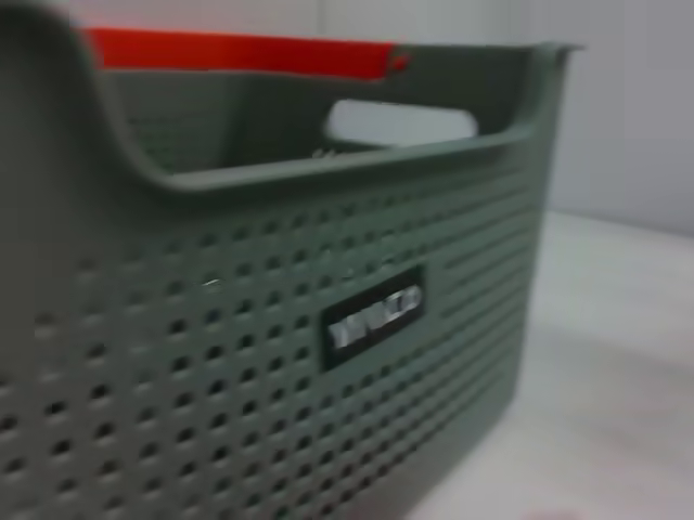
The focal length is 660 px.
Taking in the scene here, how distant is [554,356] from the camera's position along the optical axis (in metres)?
0.434

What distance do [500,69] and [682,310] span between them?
0.289 m

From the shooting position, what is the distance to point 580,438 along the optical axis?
0.342 meters

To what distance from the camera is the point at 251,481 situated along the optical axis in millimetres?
191

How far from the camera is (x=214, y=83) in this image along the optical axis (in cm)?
44.7

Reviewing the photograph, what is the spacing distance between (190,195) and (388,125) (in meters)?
0.524

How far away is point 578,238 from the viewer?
0.722m

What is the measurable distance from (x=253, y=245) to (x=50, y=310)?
53 mm

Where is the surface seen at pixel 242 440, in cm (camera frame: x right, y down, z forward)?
(-2.7, 4.9, 18.5)

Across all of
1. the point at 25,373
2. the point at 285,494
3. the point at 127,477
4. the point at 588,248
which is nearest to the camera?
the point at 25,373

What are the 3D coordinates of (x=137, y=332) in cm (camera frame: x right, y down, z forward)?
(-4.7, 1.6, 15.3)

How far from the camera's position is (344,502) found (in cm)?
22.8

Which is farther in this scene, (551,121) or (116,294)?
(551,121)

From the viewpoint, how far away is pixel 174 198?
147mm

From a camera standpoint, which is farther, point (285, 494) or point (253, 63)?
point (253, 63)

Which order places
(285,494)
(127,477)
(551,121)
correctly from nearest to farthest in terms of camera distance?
(127,477) → (285,494) → (551,121)

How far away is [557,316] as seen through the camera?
19.76 inches

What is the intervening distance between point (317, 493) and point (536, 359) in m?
0.253

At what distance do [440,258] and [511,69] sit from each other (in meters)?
0.151

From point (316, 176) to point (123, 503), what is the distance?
9.4cm

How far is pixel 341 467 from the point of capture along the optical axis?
0.222 metres

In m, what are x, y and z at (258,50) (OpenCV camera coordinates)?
(-0.056, -0.148, 0.457)

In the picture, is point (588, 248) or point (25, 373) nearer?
point (25, 373)
